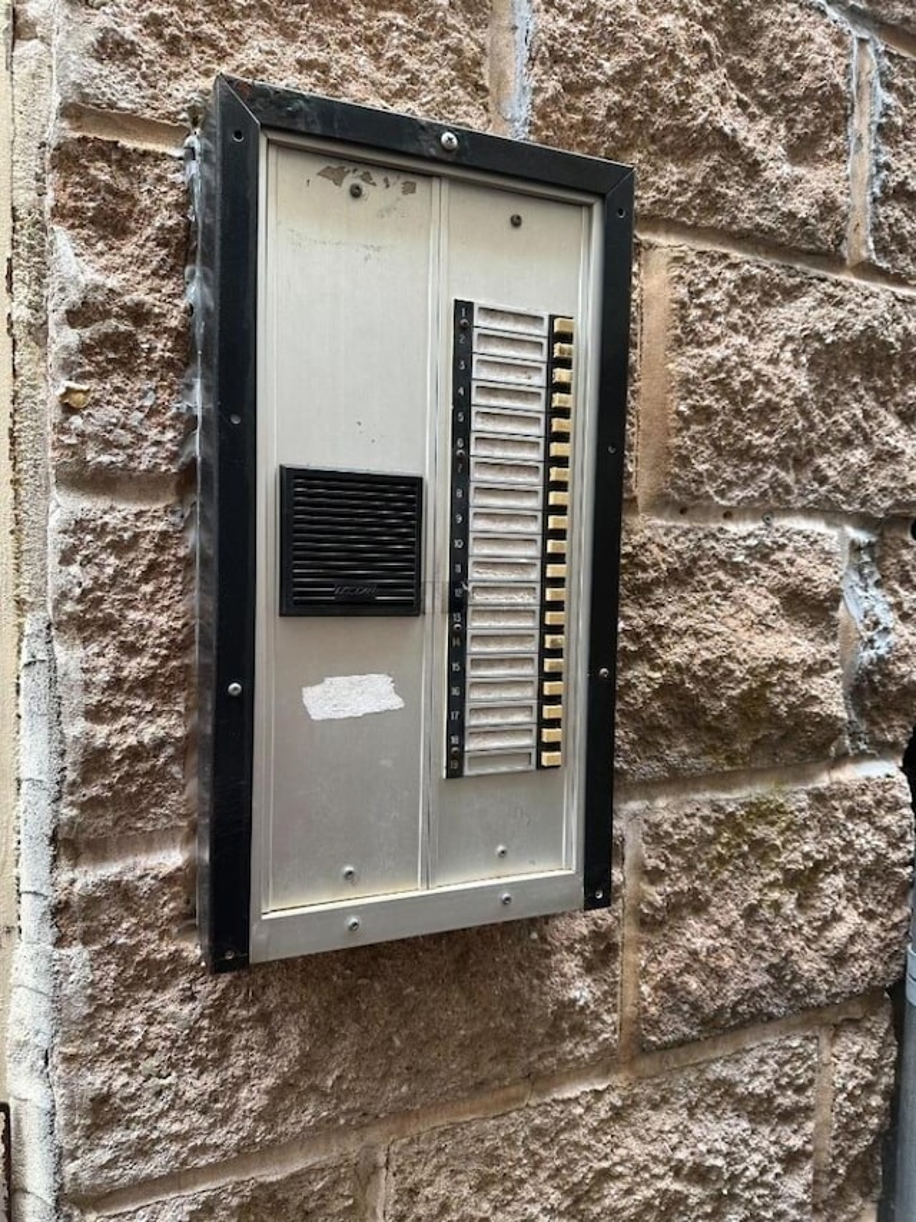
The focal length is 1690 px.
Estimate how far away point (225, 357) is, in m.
0.964
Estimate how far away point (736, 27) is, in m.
1.173
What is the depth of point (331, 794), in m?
1.013
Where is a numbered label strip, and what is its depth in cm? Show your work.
Pixel: (505, 537)
Endpoints: (501, 769), (514, 309)
Apparent size = √((514 - 501)² + (769 - 309)²) = 460 px
Actual size ≈ 28.7 cm
Depth = focal length × actual size / apparent size = 1690 × 28.7 / 460 = 105.4 cm
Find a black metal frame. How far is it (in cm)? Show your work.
Pixel: (239, 450)
Endpoints: (239, 965), (390, 113)
Apparent size = √((390 - 239)² + (965 - 113)²) = 865 px
Actual size ≈ 50.0 cm
Depth = focal length × actual size / apparent size = 1690 × 50.0 / 865 = 97.7 cm
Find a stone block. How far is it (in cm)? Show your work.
Pixel: (295, 1026)
Endpoints: (59, 1048), (617, 996)
Apparent size = √((617 - 59)² + (1048 - 996)²) = 560 px
Actual size ≈ 35.1 cm
Depth = focal length × actual size / apparent size = 1690 × 35.1 / 560 = 105.9 cm
